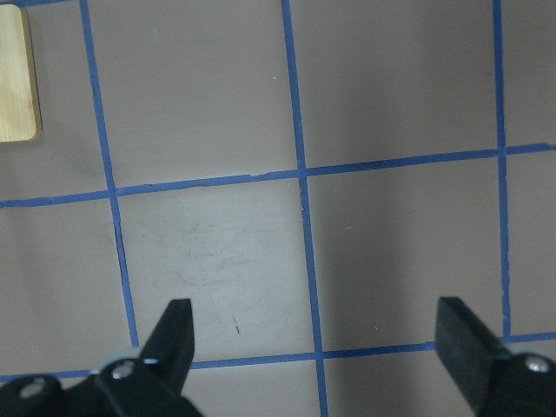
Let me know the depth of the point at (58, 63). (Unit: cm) 49.2 cm
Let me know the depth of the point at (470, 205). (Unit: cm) 49.7 cm
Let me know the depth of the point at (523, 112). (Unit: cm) 48.0 cm
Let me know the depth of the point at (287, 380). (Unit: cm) 53.7 cm
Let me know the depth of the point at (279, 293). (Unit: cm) 52.1 cm
